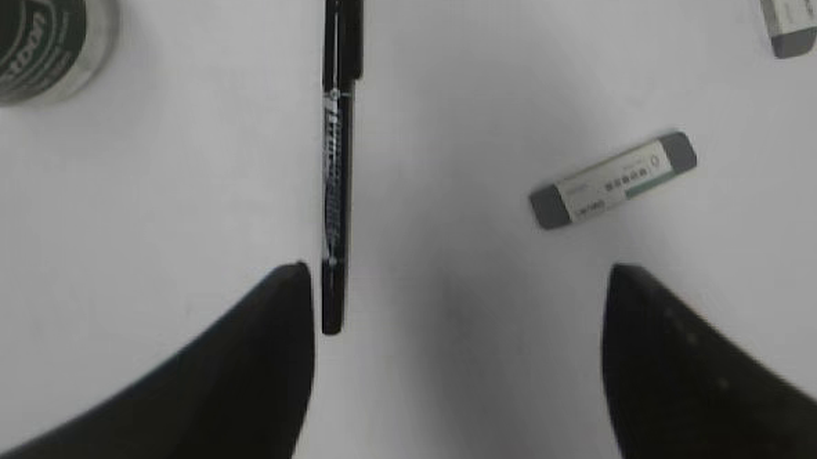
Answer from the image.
In this image, the depth of the eraser is roughly 0.264 m.
To line the gripper up with the eraser, it needs to move 0.062 m right.
